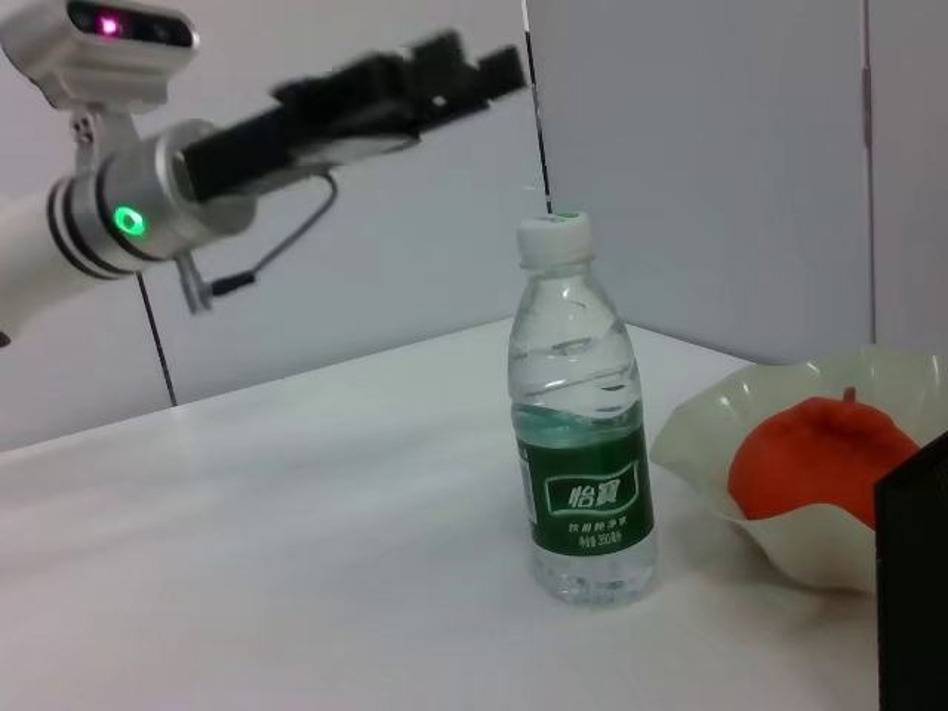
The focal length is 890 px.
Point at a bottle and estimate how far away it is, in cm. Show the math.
Location: (571, 366)
Edges: (554, 214), (600, 603)
Span in pixels = sqrt((600 - 554)^2 + (603 - 214)^2) = 392 px
True span: about 17.9 cm
Distance = focal length * true span / span in pixels = 890 * 17.9 / 392 = 40.6 cm
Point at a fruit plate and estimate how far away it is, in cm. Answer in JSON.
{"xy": [821, 547], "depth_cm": 36.9}
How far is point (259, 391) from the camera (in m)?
0.82
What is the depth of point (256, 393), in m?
0.82
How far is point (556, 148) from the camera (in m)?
0.89
